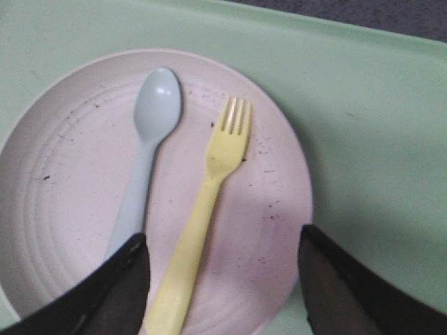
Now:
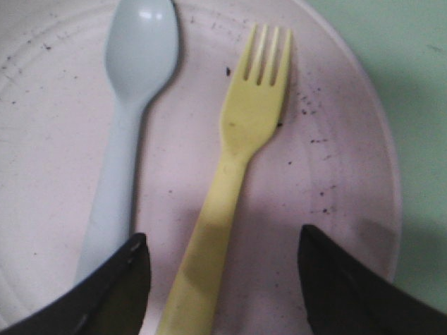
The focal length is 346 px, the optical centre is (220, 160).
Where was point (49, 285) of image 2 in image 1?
[86, 261]
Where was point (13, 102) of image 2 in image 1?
[71, 140]
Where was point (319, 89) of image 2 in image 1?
[268, 138]
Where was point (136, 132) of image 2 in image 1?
[150, 161]
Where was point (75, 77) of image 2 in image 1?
[113, 125]
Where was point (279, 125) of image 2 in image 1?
[243, 160]
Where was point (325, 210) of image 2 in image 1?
[272, 217]
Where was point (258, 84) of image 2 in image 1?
[230, 133]
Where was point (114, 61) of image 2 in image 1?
[139, 115]
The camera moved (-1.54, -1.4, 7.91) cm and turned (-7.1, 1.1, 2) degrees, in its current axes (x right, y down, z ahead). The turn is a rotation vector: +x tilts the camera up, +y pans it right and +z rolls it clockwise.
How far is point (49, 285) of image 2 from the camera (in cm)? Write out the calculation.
Match in image 1: (86, 261)
Lens distortion: small
With the camera's turn undone = (86, 261) rotated by (7.1, -1.1, -2) degrees = (85, 221)
Parallax in y = 221 - 285 = -64 px
Pixels from centre = 221 - 160 = 61 px
Depth = (focal length × move down - pixels from centre × move ahead) / parallax = (346 × (-1.4) - 61 × 7.91) / (-64) = (-484.4 - 482.51) / (-64) = -966.91 / (-64) = 15.1 cm
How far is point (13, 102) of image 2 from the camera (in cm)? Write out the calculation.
Match in image 1: (71, 140)
Lens distortion: small
With the camera's turn undone = (71, 140) rotated by (7.1, -1.1, -2) degrees = (59, 102)
Parallax in x = 59 - 13 = 46 px
Pixels from centre = 59 - 220 = -161 px
Depth = (focal length × move right - pixels from centre × move ahead) / parallax = (346 × (-1.54) - (-161) × 7.91) / 46 = (-532.84 - (-1273.51)) / 46 = 740.67 / 46 = 16.1 cm
